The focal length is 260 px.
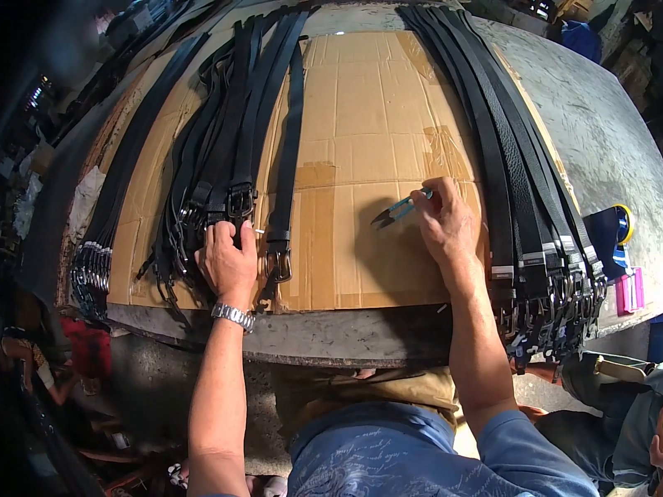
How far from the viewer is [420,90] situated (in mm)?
451

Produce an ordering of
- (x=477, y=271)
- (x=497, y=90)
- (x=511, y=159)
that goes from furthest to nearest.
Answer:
(x=497, y=90), (x=511, y=159), (x=477, y=271)

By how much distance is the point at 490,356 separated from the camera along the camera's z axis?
0.869 feet

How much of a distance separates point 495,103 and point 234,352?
0.652 m

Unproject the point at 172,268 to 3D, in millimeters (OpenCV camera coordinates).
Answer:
(-316, 36, 431)

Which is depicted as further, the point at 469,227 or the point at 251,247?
the point at 251,247

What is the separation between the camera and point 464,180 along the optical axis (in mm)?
380

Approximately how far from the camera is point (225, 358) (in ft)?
0.994

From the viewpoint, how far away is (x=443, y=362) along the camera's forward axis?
335 millimetres

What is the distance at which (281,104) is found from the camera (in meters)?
0.508

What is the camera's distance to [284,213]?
1.351ft

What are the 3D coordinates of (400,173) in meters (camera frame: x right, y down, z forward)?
(0.113, -0.125, 0.401)

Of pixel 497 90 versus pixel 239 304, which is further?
pixel 497 90

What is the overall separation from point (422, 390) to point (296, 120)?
59.1cm

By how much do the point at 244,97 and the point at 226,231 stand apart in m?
0.372

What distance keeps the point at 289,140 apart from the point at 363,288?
0.312m

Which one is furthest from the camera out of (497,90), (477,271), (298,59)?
(298,59)

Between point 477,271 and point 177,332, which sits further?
point 177,332

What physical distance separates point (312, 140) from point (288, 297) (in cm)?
28.6

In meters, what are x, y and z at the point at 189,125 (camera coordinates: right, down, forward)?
(-0.359, -0.299, 0.504)

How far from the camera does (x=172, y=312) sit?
0.407 metres

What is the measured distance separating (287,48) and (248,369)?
4.217ft

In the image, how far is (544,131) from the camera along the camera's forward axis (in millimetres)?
377
